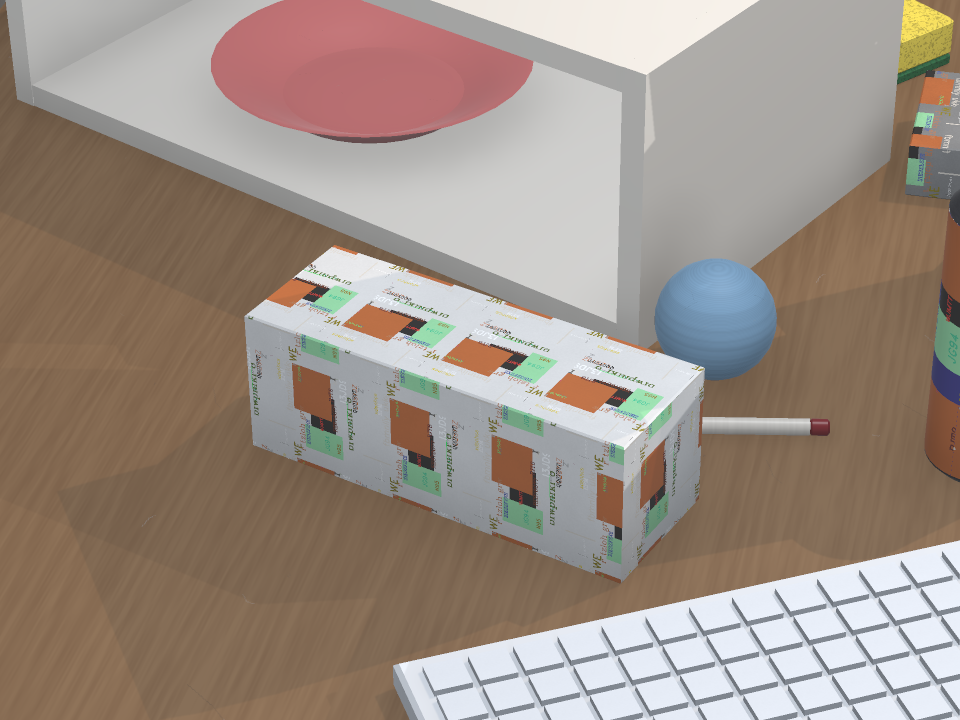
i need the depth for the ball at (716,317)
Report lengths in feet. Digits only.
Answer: 4.0
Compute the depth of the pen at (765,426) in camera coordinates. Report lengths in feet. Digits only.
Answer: 4.0
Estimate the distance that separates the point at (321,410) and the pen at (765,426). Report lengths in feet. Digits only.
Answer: 0.7
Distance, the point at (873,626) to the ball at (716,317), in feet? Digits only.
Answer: 0.6
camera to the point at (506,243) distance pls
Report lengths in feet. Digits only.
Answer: 4.4
